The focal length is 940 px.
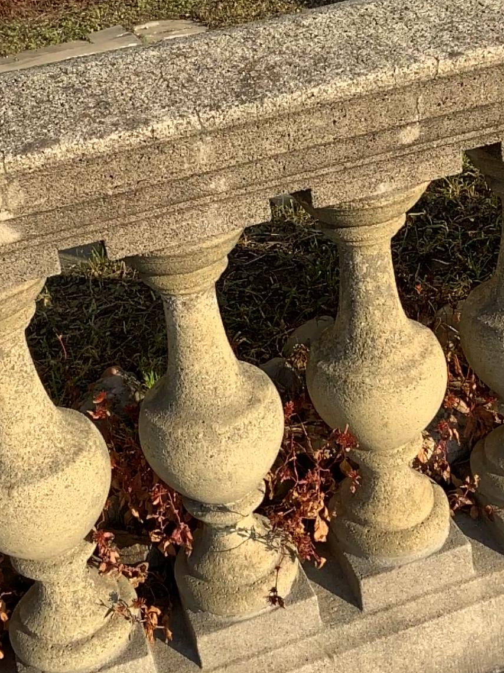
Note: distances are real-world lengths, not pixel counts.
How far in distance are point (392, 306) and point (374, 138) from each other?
12.3 inches

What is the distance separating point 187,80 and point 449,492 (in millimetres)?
916

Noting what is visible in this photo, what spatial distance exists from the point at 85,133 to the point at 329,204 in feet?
1.19

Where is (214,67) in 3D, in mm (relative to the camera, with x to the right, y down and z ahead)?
(-42, -298, 1021)

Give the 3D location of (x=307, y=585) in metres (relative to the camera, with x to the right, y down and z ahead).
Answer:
(0.08, 0.38, 1.48)

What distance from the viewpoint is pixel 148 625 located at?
4.69 feet

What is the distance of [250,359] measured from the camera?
2017mm

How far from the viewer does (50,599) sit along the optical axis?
1378 mm

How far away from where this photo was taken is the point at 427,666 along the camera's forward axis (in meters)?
1.55

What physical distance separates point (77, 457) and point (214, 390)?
203 millimetres

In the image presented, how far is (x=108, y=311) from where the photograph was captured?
6.96 feet

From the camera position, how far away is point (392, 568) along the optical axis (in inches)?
58.2

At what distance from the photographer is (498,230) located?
1347mm

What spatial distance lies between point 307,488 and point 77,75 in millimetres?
743

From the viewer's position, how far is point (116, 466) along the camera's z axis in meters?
1.60

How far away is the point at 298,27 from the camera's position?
3.60 feet

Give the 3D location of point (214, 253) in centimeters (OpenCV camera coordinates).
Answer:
(-5, -10, 116)
